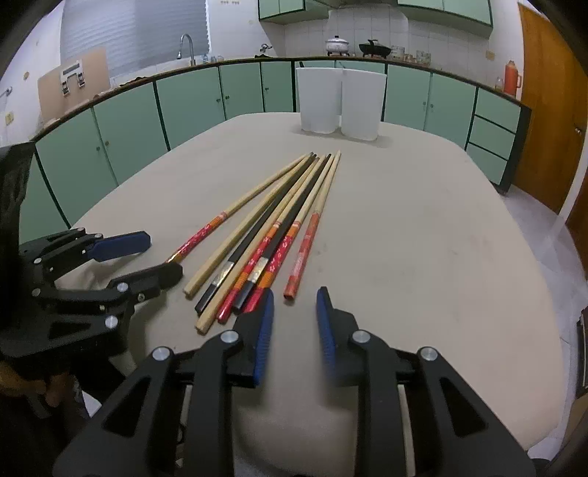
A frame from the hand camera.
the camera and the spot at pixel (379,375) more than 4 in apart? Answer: No
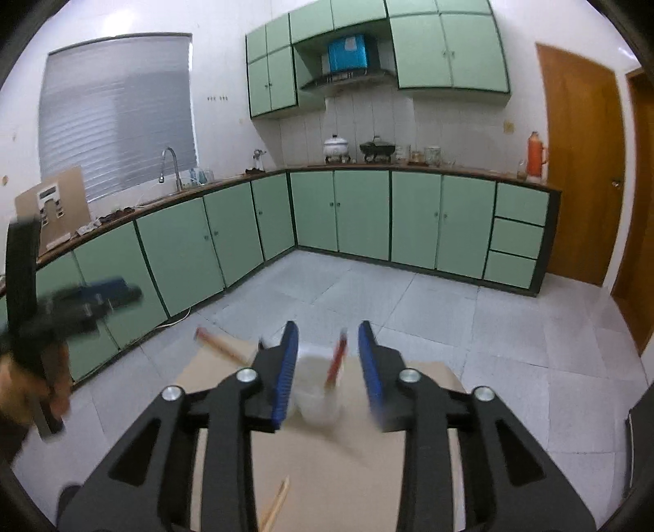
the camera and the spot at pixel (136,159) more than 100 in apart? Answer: No
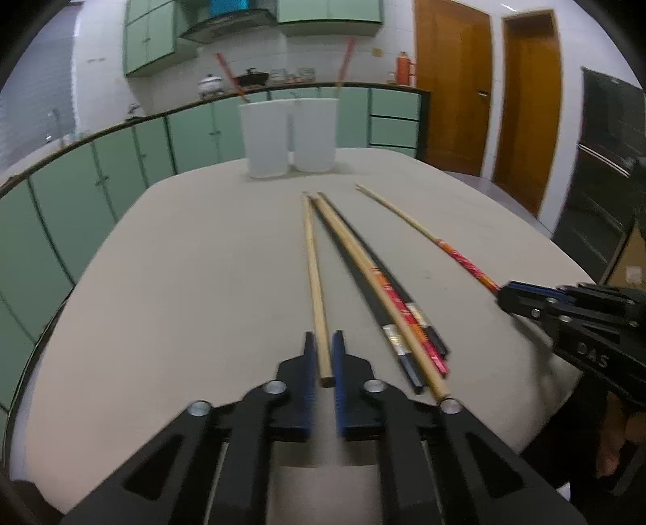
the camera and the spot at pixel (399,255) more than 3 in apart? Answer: Yes
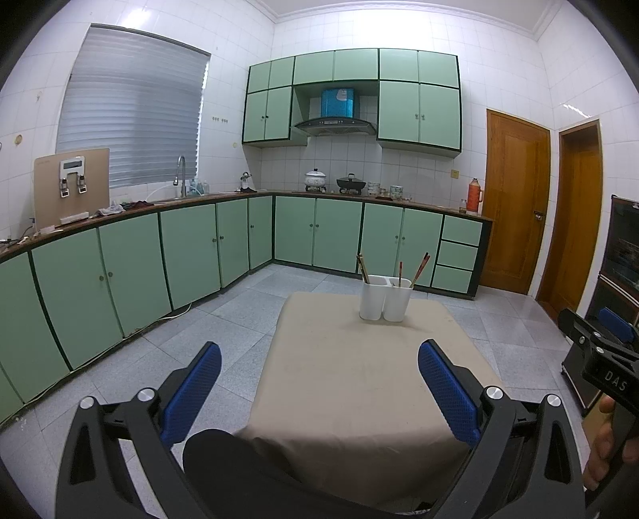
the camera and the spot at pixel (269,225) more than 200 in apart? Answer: No
